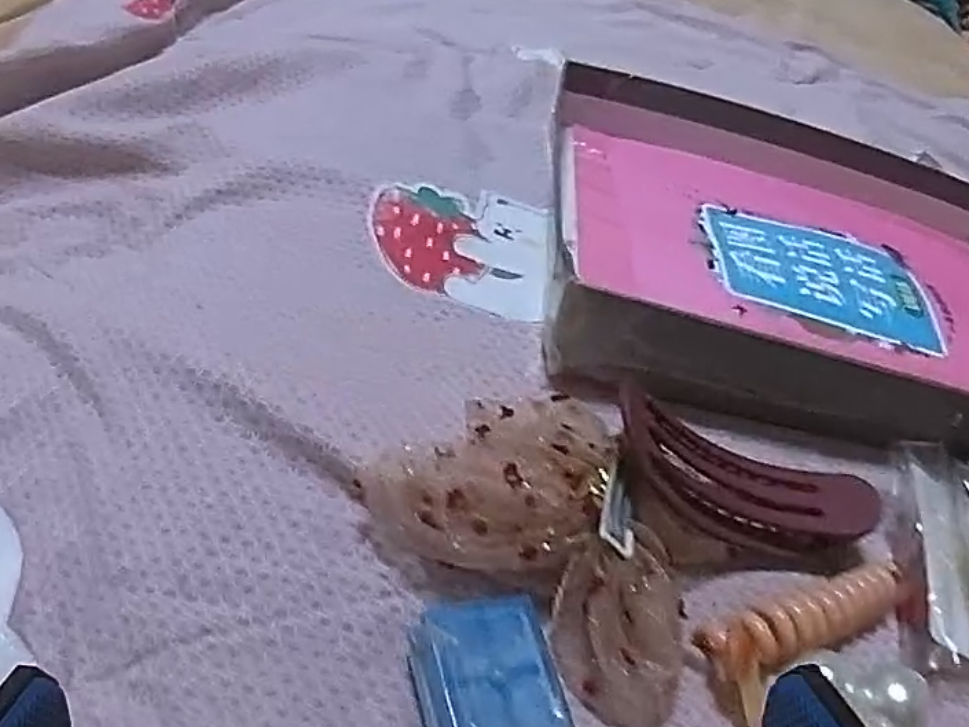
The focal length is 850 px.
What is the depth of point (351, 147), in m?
0.374
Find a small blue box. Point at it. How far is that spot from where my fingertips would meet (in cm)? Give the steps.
Where the fingertips would meet: at (409, 668), depth ~ 13.1 cm
Small blue box: at (484, 678), depth ~ 19.2 cm
Ahead = object depth - fingertip depth = 19.2 - 13.1 = 6.1 cm
Right of the fingertips ~ 1.7 cm
Down from the fingertips ~ 1.9 cm
Total distance = sqrt(ahead**2 + right**2 + down**2) = sqrt(6.1**2 + 1.7**2 + 1.9**2) = 6.6 cm
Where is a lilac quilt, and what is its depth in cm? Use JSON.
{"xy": [57, 368], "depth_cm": 26.6}
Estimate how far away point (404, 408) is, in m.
0.273
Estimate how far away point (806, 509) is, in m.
0.245
